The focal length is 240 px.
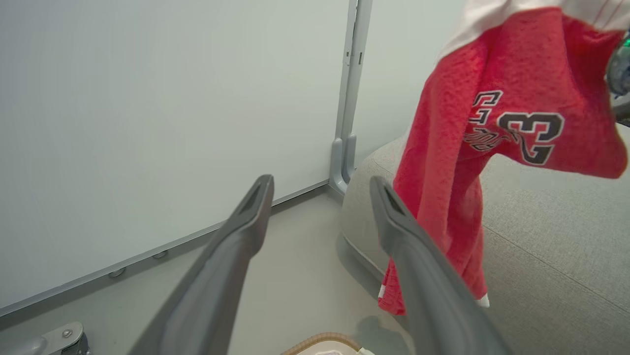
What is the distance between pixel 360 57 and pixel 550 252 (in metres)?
0.632

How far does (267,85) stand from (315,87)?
0.494ft

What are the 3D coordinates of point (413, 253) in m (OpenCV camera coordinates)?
(0.028, 0.024, 0.068)

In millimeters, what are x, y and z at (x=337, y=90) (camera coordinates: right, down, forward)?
(62, -234, 721)

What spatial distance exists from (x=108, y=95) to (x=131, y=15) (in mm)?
138

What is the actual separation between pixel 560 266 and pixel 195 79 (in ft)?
2.202

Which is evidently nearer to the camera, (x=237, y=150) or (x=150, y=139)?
(x=150, y=139)

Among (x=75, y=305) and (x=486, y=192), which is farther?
(x=75, y=305)

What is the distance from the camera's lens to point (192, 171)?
554 mm

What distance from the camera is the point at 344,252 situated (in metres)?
0.707

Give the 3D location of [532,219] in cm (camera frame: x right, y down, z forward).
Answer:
(32.8, 7.8, 35.4)

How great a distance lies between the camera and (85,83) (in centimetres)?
37.0

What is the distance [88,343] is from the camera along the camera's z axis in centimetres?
45.5

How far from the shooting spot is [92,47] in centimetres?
35.5

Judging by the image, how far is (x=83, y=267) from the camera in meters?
0.495

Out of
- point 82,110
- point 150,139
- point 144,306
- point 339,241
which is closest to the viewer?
point 82,110

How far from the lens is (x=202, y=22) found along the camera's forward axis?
43.4 centimetres

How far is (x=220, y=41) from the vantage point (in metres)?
0.468

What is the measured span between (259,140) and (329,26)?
0.340m

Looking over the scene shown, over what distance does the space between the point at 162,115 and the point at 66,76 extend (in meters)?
0.149

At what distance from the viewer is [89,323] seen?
489 mm

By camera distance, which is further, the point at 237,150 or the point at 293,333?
the point at 237,150

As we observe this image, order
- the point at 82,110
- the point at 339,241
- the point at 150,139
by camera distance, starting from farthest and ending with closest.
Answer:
1. the point at 339,241
2. the point at 150,139
3. the point at 82,110
